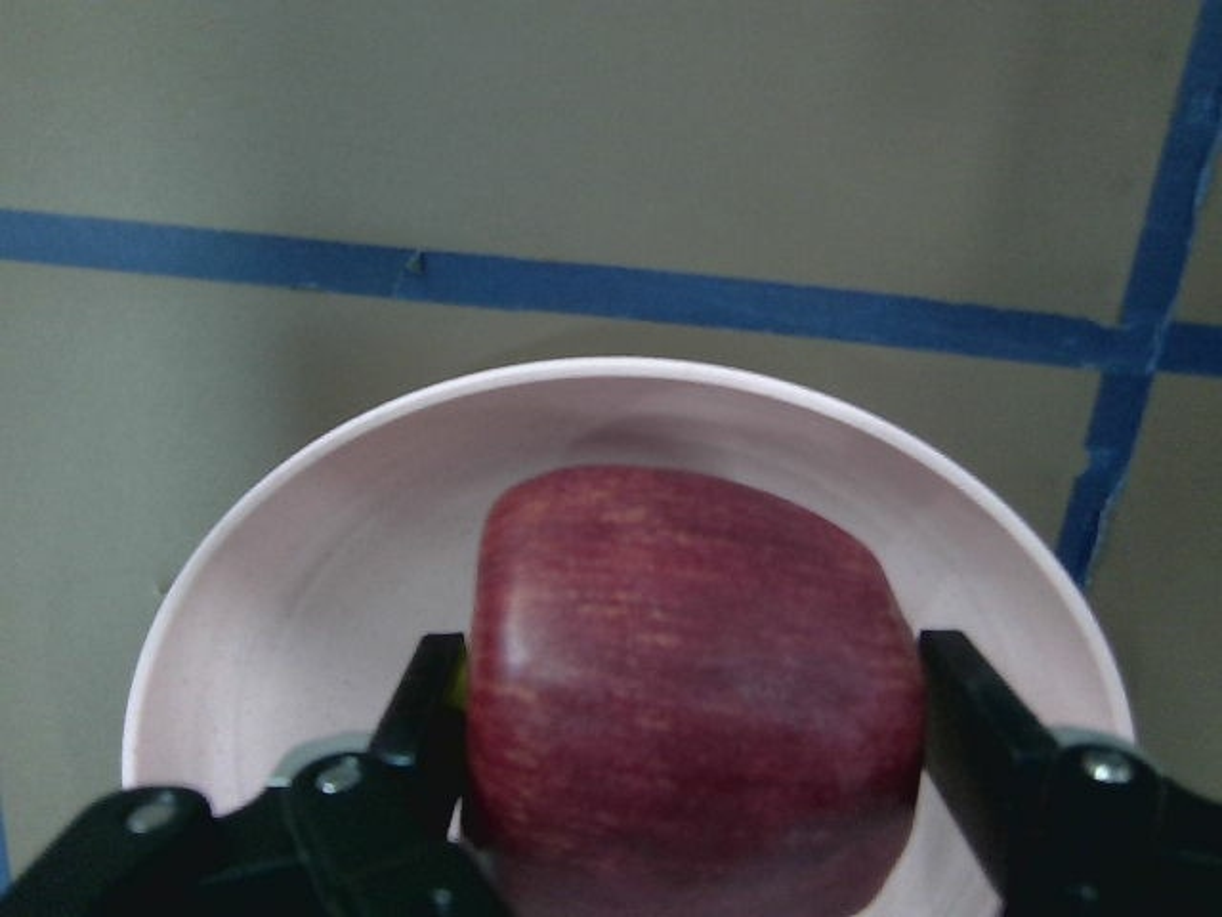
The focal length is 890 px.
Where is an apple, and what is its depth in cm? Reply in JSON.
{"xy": [697, 686], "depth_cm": 12.2}
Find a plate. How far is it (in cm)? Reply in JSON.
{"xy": [291, 621], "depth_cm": 17.8}
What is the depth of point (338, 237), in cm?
16.9
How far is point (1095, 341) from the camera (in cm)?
16.9
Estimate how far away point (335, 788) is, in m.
0.102
